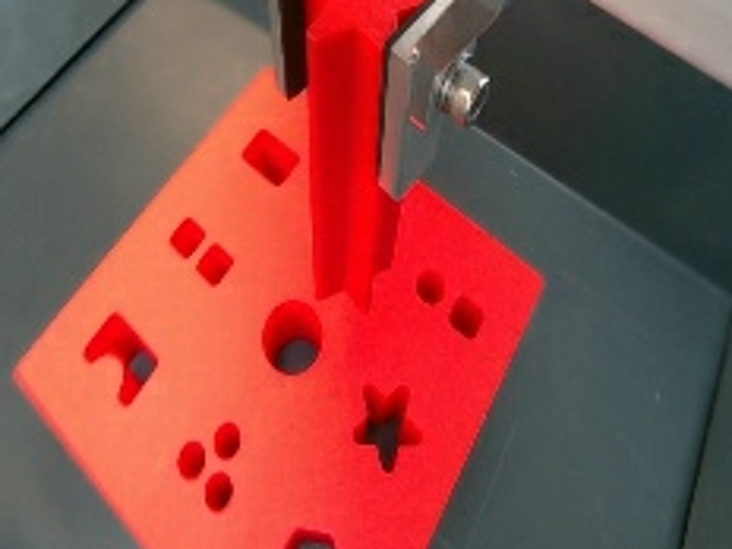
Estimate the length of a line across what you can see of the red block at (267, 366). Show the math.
Real size ≈ 23.0 cm
Edges: (114, 247), (442, 503)
Size in the image = √((442 − 114)² + (503 − 247)²) = 416 px
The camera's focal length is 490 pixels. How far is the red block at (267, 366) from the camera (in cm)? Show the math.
Depth = focal length × real size ÷ size in the image = 490 × 23.0 ÷ 416 = 27.1 cm
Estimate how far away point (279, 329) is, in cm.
31.3
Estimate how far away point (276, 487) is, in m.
0.260
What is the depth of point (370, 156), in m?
0.136
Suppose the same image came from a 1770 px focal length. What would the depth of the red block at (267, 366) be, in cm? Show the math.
Depth = focal length × real size ÷ size in the image = 1770 × 23.0 ÷ 416 = 97.9 cm
